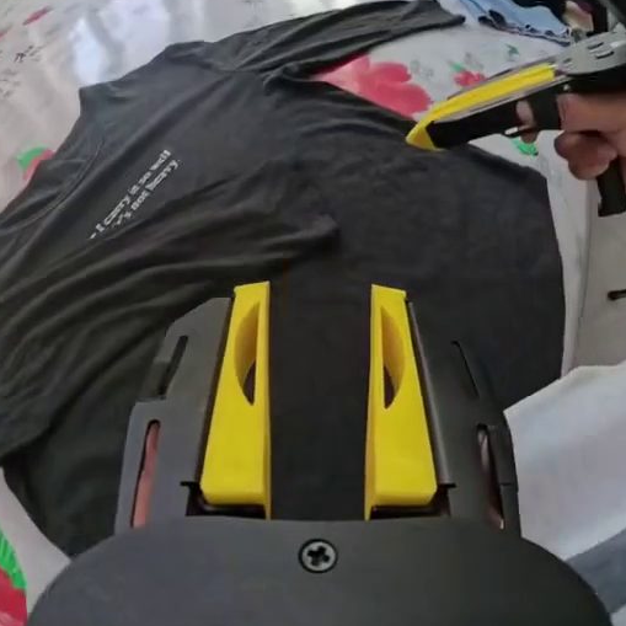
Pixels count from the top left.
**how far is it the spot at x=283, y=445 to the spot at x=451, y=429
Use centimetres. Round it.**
19 centimetres

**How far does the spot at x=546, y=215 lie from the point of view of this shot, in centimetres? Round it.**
32 centimetres

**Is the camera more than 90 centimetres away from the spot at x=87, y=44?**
no

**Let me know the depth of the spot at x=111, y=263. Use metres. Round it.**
0.28 metres

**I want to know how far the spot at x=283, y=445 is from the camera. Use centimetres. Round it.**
25 centimetres

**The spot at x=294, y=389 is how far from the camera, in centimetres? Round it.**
26 centimetres

